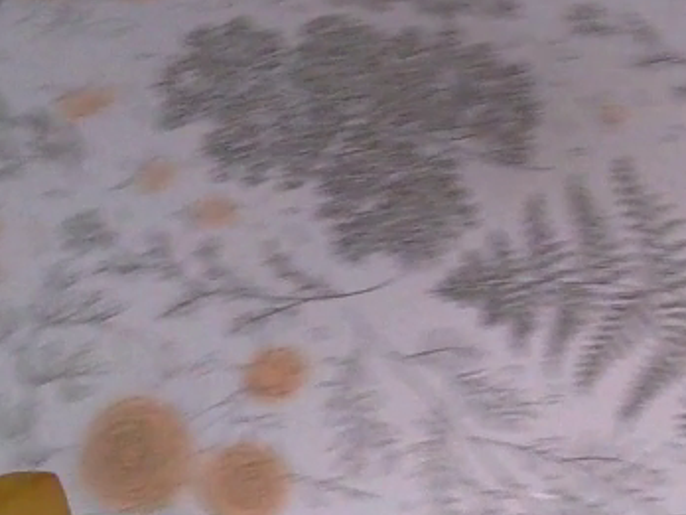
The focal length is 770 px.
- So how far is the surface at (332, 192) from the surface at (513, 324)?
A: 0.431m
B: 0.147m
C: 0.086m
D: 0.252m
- C
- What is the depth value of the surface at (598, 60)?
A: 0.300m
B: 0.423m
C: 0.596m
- A
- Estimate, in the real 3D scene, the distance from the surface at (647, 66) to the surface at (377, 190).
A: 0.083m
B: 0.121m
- B
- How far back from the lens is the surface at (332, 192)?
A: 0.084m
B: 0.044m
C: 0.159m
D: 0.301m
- D
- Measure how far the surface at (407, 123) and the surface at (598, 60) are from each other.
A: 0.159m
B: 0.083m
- B
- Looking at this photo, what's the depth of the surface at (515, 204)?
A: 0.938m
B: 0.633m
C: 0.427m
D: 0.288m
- D
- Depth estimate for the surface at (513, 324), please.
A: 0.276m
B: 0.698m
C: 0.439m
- A
